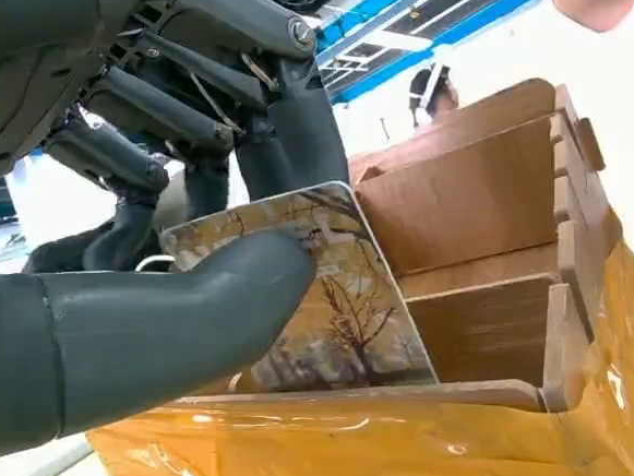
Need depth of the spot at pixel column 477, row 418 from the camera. Approx. 9.9 centimeters
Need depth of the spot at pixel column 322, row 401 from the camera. Approx. 12.0 centimeters
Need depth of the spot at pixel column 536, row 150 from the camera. Approx. 20.8 centimeters
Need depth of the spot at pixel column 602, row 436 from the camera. Approx. 9.0 centimeters
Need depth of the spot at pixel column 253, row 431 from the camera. Approx. 13.6 centimeters
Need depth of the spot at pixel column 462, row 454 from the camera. Approx. 10.3 centimeters
